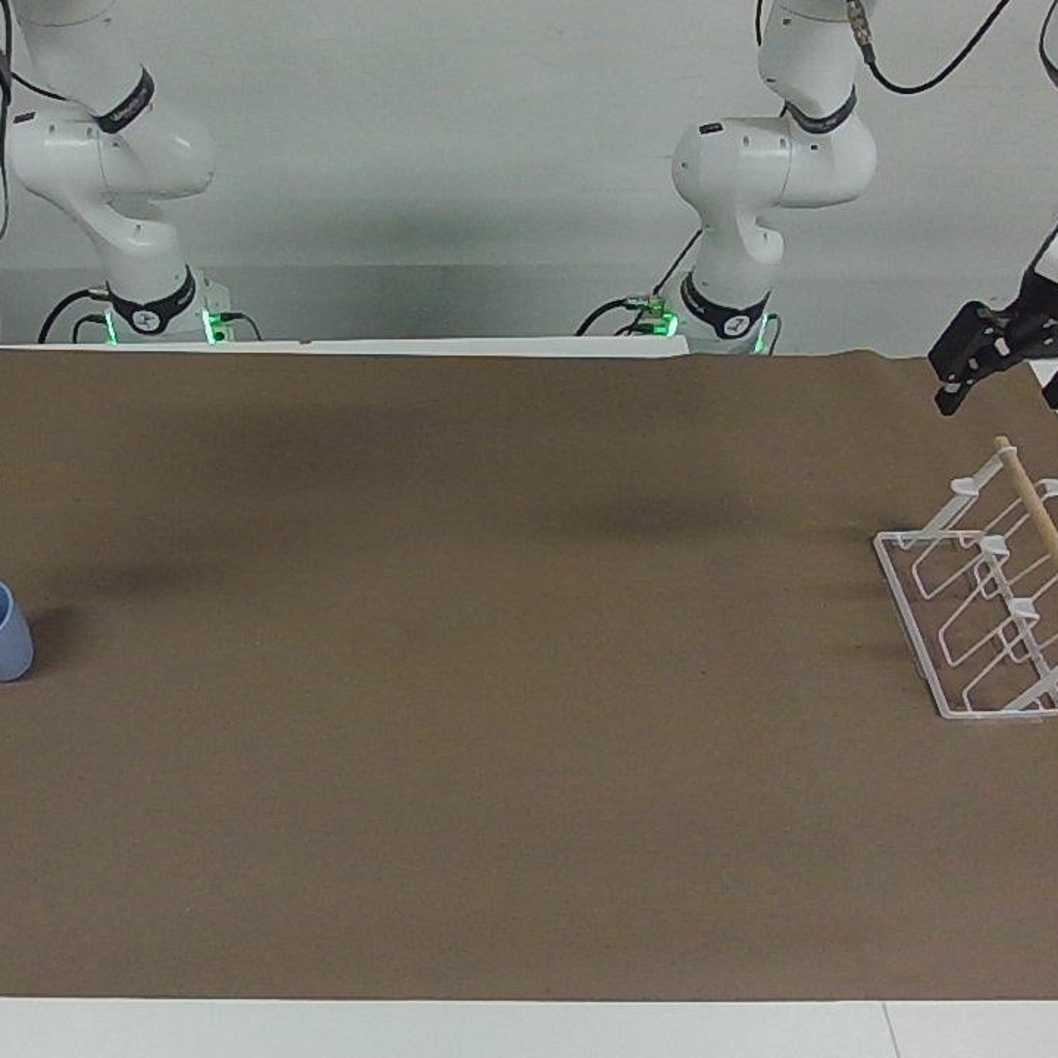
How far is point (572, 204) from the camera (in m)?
1.775
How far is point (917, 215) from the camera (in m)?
1.830
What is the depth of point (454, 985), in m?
0.787
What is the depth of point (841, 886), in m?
0.841
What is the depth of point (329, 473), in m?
1.119
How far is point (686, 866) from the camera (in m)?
0.855
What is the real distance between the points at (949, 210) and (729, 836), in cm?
153.7
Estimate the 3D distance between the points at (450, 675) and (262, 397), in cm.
46.9
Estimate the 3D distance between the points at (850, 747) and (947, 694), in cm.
12.8
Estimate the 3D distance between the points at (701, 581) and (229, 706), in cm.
54.5
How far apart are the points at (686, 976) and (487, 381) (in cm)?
74.4
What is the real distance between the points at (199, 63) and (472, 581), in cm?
107.6
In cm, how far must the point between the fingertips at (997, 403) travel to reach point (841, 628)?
33.3
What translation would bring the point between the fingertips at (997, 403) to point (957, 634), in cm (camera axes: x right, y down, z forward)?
11.1, 21.8, 24.6
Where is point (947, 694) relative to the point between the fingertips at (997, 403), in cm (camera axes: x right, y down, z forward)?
7.6, 27.7, 20.4
